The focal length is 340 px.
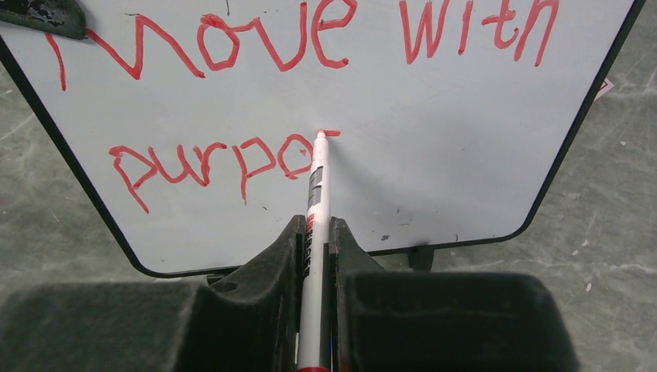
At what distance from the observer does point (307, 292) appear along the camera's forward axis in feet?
0.357

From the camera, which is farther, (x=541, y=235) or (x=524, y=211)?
(x=541, y=235)

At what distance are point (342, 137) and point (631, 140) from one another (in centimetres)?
33.1

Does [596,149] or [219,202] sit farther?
[596,149]

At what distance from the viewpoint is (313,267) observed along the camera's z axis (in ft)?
0.384

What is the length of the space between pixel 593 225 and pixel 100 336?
38.9cm

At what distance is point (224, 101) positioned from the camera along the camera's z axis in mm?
173

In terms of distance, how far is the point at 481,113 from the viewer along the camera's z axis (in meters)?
0.194

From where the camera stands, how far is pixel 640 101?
35.0 cm

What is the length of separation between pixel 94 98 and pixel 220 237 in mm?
113

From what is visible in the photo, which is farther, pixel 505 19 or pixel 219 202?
pixel 219 202

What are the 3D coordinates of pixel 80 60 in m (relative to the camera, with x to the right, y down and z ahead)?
(-0.116, -0.057, 0.152)

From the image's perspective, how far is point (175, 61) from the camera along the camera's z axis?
0.157m

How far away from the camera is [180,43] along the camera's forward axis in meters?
0.152

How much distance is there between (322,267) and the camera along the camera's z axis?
0.117 meters

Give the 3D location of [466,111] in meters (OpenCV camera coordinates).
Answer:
(0.075, -0.042, 0.192)

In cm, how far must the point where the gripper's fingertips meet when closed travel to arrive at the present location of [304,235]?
2.0

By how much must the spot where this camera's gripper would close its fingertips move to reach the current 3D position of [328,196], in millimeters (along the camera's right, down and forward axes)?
(3, -13, 6)

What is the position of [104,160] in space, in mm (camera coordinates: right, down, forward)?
(-128, -13, 186)

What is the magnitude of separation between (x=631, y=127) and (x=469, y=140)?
26.4 centimetres

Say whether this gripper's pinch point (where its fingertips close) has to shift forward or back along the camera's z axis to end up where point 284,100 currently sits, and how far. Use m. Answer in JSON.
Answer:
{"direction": "forward", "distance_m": 0.027}

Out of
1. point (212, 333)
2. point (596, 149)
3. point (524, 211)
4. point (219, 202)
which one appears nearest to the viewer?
point (212, 333)

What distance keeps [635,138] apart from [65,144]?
48.0 cm

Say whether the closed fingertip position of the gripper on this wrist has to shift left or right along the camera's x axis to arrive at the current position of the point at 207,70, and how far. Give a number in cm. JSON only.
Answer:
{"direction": "left", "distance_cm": 5.6}

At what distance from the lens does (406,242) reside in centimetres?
26.0

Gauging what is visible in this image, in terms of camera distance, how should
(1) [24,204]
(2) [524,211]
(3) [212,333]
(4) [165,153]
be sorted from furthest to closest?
(1) [24,204], (2) [524,211], (4) [165,153], (3) [212,333]

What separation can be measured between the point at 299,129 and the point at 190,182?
7.5 centimetres
